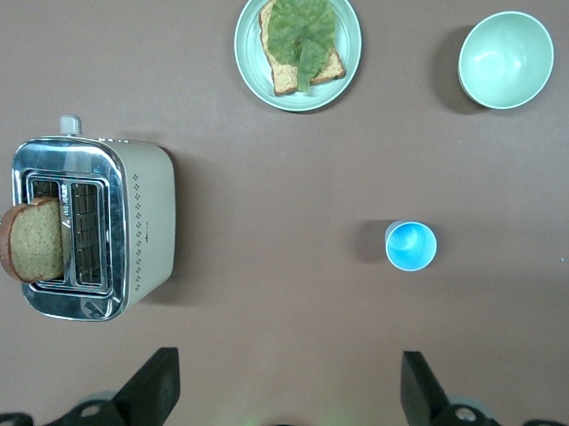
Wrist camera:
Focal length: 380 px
### what sideways move puts the gripper in line with the toaster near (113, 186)? Report lengths in m. Tell me briefly.
Maybe 0.251 m left.

### how far ahead of the gripper tips is the toaster along its axis
Report lengths in m. Tell me briefly.
Around 0.331 m forward.

